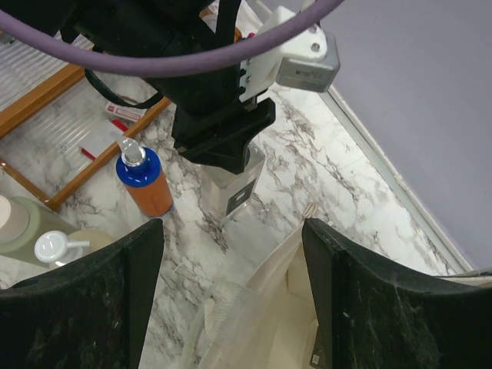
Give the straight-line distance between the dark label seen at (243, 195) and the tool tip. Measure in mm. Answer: roughly 282 millimeters
